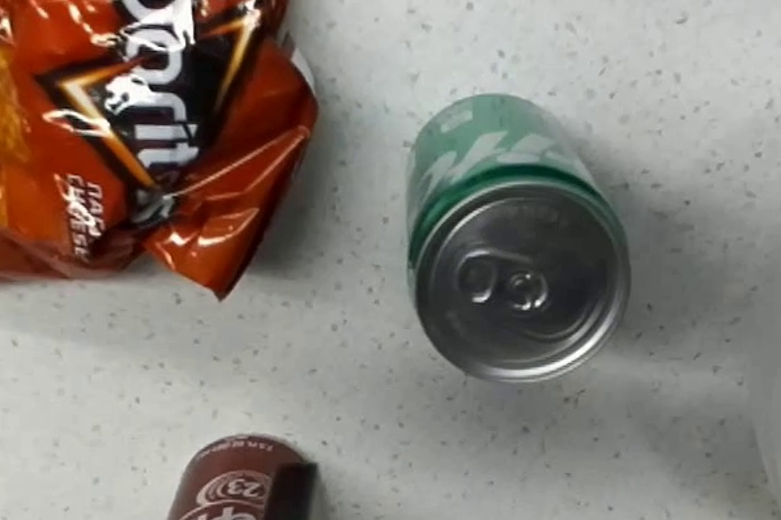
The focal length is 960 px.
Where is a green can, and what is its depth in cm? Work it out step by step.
Position in the image: (513, 243)
Opposite edges: (406, 248), (623, 227)
Span in pixels = √((623 - 406)² + (248 - 227)²) = 218 px
Real span ≈ 5.2 cm
Distance = focal length × real span / span in pixels = 960 × 5.2 / 218 = 22.9 cm
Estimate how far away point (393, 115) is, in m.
0.317
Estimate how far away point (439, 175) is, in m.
0.244
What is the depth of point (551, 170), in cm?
22.7
